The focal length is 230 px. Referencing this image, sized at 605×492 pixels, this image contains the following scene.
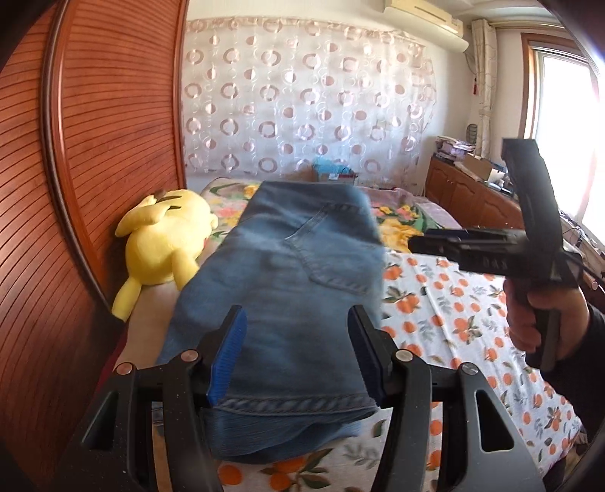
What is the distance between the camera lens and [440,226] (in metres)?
1.075

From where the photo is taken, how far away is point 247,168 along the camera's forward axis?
6.031ft

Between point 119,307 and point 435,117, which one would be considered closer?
point 119,307

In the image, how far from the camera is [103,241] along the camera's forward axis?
17.48 inches

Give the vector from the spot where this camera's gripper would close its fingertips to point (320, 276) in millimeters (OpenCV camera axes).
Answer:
(19, -17, 50)

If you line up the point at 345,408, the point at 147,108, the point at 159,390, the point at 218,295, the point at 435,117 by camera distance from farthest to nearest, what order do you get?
the point at 435,117, the point at 147,108, the point at 218,295, the point at 345,408, the point at 159,390

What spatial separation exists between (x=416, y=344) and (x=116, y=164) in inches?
30.48

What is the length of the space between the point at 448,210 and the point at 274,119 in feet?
5.434

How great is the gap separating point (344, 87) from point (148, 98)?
1.517 metres

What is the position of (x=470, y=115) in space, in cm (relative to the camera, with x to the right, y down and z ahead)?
(171.9, -136.9, 150.3)

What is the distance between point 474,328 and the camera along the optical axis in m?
0.250

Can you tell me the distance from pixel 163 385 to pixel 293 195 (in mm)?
247

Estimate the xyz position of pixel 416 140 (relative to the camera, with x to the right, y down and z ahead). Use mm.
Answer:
(1075, -1025, 1716)

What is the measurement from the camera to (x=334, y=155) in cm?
184.1

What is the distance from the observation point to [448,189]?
167.4 centimetres

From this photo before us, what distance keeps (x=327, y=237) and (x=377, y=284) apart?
2.83 inches

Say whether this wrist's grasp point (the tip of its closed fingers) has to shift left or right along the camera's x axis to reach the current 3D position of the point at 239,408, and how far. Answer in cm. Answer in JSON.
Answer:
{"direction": "left", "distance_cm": 3.0}

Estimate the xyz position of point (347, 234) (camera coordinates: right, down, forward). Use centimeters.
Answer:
(5.3, -2.0, 23.9)

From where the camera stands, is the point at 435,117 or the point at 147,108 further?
the point at 435,117

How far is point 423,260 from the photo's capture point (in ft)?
1.214

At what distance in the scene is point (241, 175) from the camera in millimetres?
1864

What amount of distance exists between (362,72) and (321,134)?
0.669m

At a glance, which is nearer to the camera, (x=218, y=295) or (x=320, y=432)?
(x=320, y=432)

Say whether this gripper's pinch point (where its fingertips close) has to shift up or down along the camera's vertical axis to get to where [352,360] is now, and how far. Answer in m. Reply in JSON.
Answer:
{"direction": "down", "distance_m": 0.029}

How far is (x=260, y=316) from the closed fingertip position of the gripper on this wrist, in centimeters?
3.0

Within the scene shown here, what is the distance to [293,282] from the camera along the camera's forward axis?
0.173 meters

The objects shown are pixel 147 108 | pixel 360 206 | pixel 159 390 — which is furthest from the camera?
pixel 147 108
